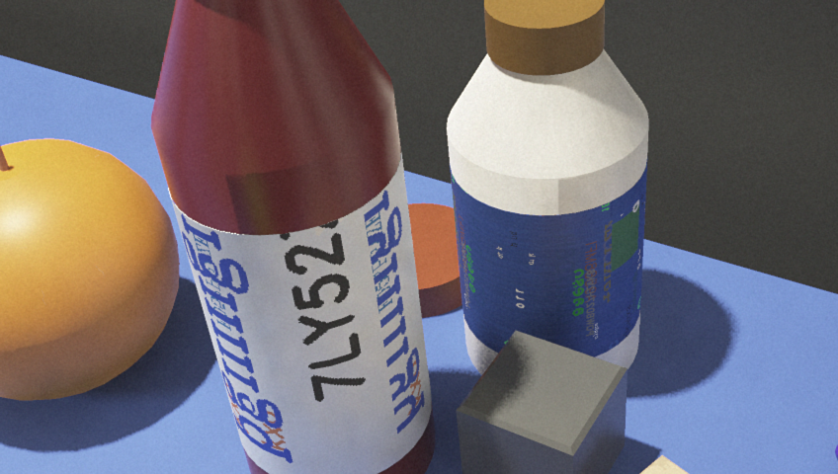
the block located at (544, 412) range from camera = 11.0 inches
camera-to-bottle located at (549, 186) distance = 10.9 inches
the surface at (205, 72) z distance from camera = 8.8 inches
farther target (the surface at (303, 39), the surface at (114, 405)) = The surface at (114, 405)
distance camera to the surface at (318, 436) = 11.0 inches
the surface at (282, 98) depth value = 8.8 inches
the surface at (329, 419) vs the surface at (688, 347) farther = The surface at (688, 347)
